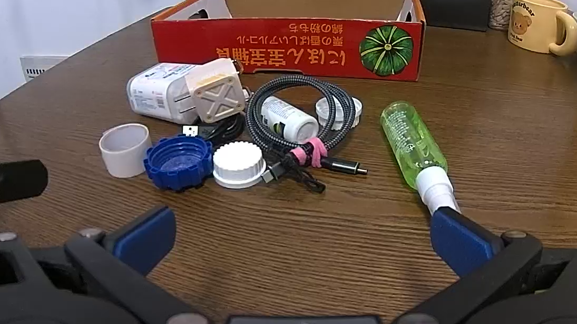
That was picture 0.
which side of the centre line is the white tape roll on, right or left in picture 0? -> left
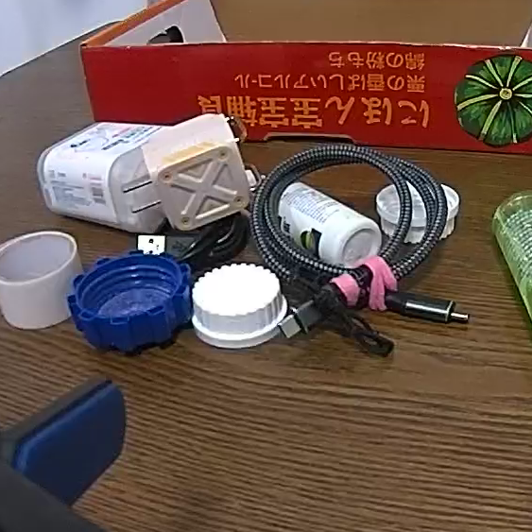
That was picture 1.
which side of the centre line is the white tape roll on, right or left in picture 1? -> left
